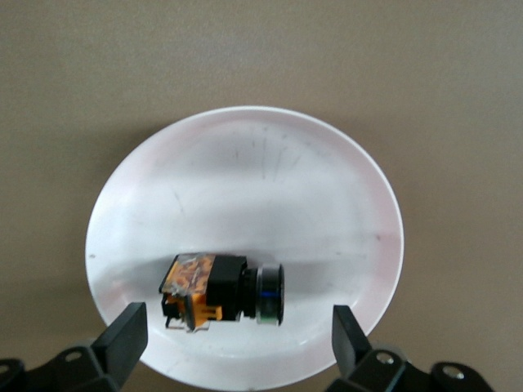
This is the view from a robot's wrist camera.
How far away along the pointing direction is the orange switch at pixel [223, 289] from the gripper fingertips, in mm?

About 7 millimetres.

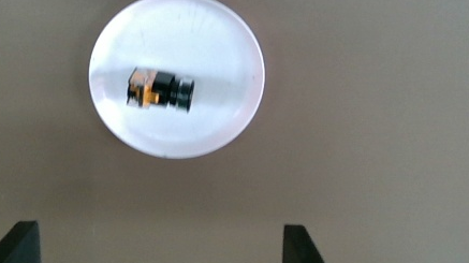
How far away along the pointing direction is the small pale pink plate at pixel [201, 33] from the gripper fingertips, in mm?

About 285 millimetres.

